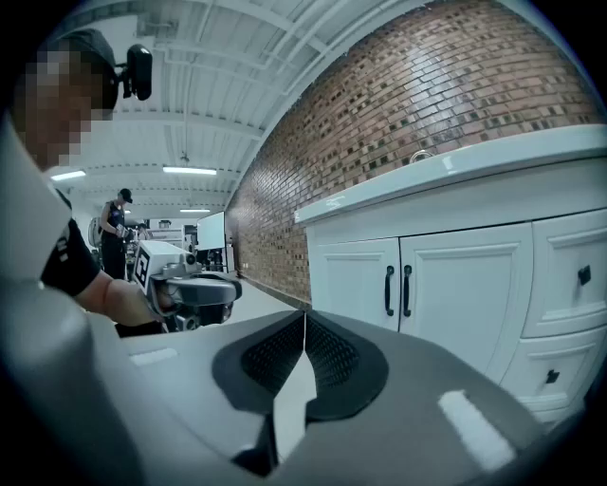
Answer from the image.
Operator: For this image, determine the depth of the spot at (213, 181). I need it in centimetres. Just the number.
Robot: 357.6
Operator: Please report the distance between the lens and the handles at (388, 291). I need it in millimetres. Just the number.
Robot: 316
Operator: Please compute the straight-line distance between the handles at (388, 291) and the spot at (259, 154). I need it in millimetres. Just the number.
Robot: 2729
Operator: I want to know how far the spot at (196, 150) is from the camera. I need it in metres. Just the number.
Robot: 2.331
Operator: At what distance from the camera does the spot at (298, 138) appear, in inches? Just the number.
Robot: 53.2
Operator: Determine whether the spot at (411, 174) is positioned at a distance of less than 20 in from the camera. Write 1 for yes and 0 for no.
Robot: 1
